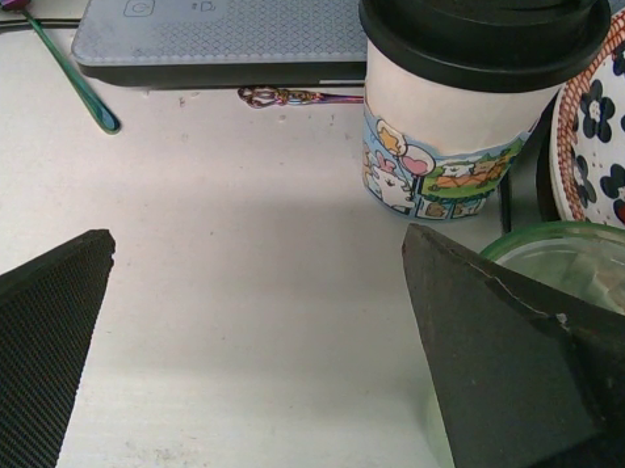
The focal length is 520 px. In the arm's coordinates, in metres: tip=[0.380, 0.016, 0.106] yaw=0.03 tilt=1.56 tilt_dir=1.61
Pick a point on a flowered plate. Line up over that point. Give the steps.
Flowered plate: at (613, 112)
Going straight down, the gripper lands at: (260, 362)
Gap right in the image ≈ 0.164 m
Gap up in the image ≈ 0.090 m
Image right, in the arm's axes = (cos(yaw), sin(yaw)) = (cos(0.03), sin(0.03)) = (1.000, 0.030)
Image up, in the arm's axes = (-sin(yaw), cos(yaw)) = (-0.030, 1.000)
Move = gap right * image right + gap up * image up = 0.164 * (1.000, 0.030) + 0.090 * (-0.030, 1.000) = (0.161, 0.095) m
Goal = tip + move = (0.380, 0.016) + (0.161, 0.095) = (0.541, 0.111) m
Distance to move = sqrt(0.161^2 + 0.095^2) = 0.187 m
Already lined up (within 0.02 m)? 0.187 >= 0.02, so no
